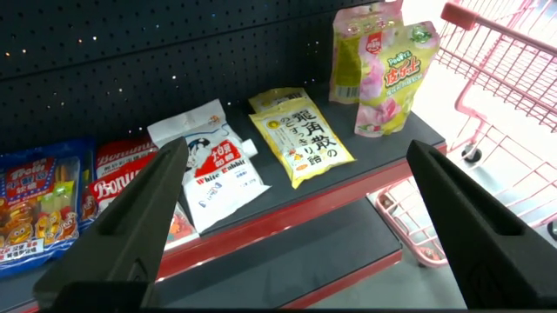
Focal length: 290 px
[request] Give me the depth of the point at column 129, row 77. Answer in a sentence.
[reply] The range from the camera to the point at column 129, row 77 is 0.514 meters.
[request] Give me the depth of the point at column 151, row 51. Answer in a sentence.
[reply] The range from the camera to the point at column 151, row 51 is 0.500 meters.
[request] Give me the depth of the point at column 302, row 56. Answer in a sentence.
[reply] The range from the camera to the point at column 302, row 56 is 0.638 meters.
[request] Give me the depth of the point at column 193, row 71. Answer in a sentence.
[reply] The range from the camera to the point at column 193, row 71 is 0.557 meters.
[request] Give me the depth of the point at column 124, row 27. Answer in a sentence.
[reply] The range from the camera to the point at column 124, row 27 is 0.458 meters.
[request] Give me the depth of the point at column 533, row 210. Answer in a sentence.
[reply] The range from the camera to the point at column 533, row 210 is 1.073 meters.
